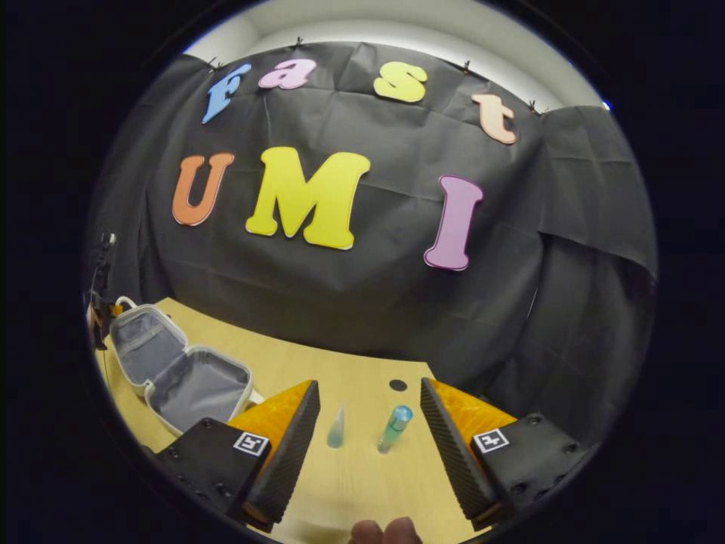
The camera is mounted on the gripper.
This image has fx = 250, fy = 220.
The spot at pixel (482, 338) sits 0.858 m from the camera.
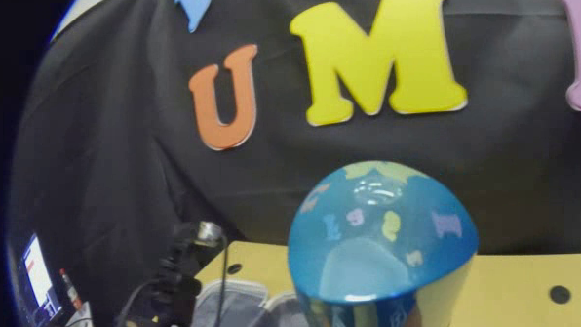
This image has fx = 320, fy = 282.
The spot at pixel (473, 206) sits 0.660 m from the camera.
